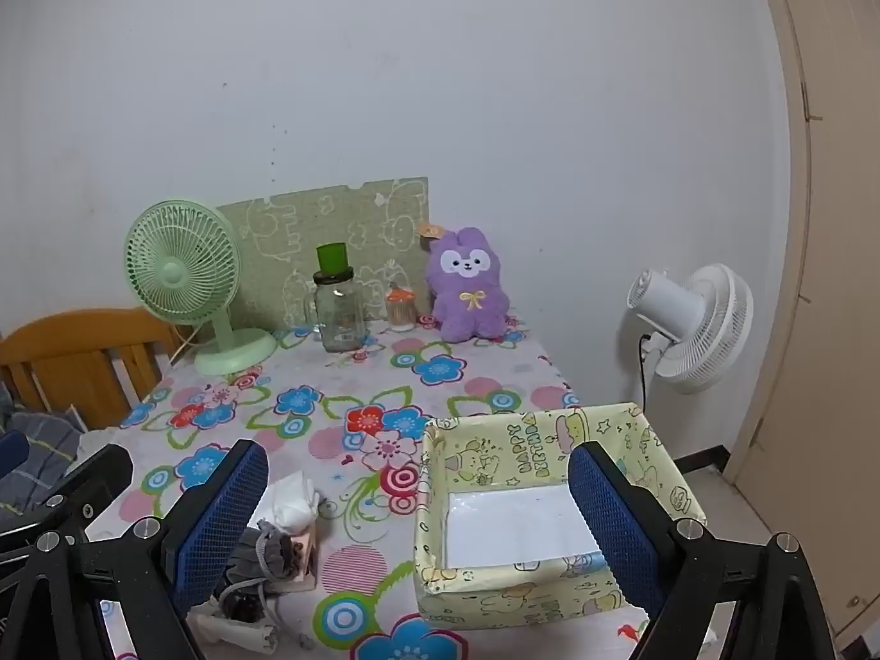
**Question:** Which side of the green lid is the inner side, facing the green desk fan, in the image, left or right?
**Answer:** left

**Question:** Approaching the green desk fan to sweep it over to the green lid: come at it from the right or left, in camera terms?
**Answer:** left

